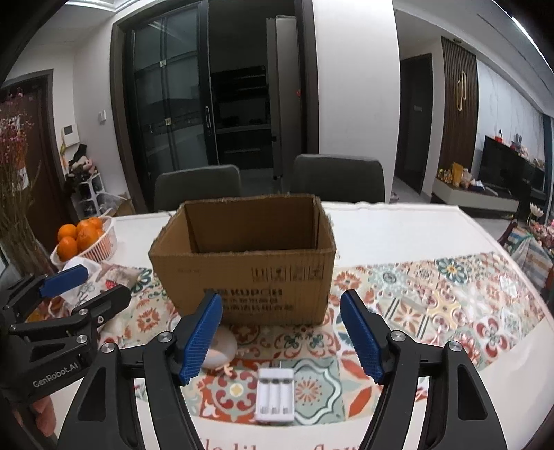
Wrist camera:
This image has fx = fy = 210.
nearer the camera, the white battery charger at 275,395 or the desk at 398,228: The white battery charger
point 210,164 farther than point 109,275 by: 116.3 cm
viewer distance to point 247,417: 19.2 cm
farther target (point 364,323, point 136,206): Point 136,206
